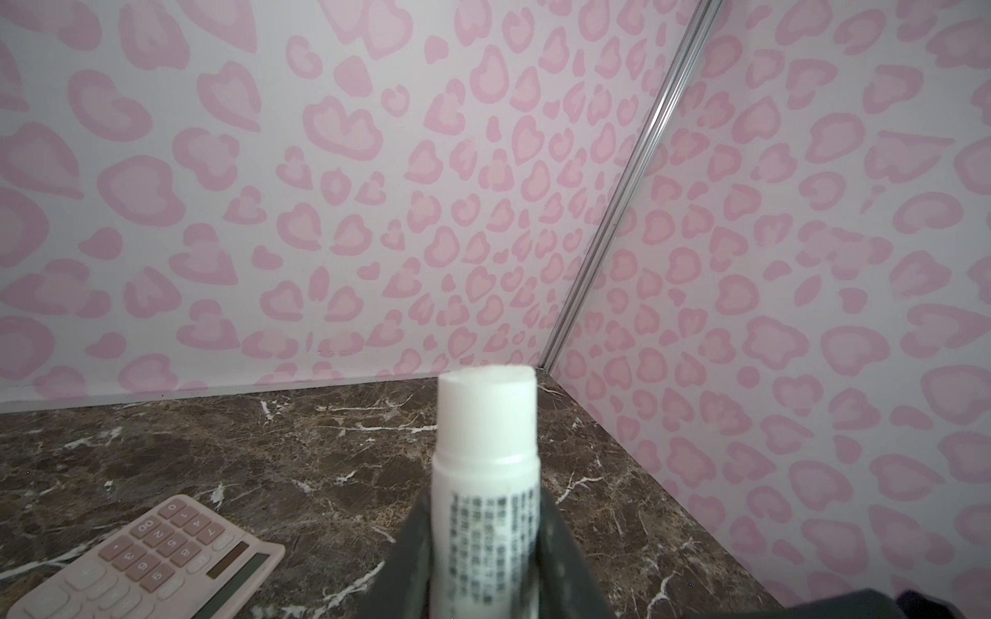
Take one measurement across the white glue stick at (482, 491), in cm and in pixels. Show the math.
Real span ≈ 2.3 cm
Opposite edges: (431, 491), (539, 493)
Span in the image = √((539 − 431)² + (493 − 491)²) = 108 px
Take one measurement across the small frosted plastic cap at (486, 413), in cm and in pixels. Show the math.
Real span ≈ 2.2 cm
Opposite edges: (437, 413), (536, 413)
Span in the image = 536 − 437 = 99 px
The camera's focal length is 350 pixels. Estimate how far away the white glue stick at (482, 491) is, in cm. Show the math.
Depth = focal length × real span ÷ span in the image = 350 × 2.3 ÷ 108 = 7.5 cm
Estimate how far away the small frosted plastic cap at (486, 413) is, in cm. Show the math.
Depth = focal length × real span ÷ span in the image = 350 × 2.2 ÷ 99 = 7.8 cm
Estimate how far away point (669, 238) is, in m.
0.736
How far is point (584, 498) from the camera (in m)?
0.565
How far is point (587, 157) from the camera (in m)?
0.718
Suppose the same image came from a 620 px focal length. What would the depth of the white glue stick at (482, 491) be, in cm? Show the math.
Depth = focal length × real span ÷ span in the image = 620 × 2.3 ÷ 108 = 13.2 cm
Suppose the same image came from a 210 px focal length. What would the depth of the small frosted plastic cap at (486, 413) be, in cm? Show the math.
Depth = focal length × real span ÷ span in the image = 210 × 2.2 ÷ 99 = 4.7 cm
